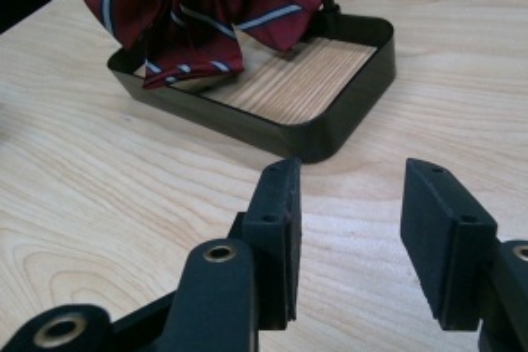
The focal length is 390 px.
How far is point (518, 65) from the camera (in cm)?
22.2
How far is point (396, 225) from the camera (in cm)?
17.7
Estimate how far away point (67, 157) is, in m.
0.273
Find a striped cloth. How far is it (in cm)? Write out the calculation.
Position in the image: (175, 17)
Endpoints: (103, 25), (308, 25)
Apparent size = 308 - 103 = 205 px
Real size ~ 12.1 cm
Depth = focal length * real size / apparent size = 390 * 12.1 / 205 = 23.0 cm
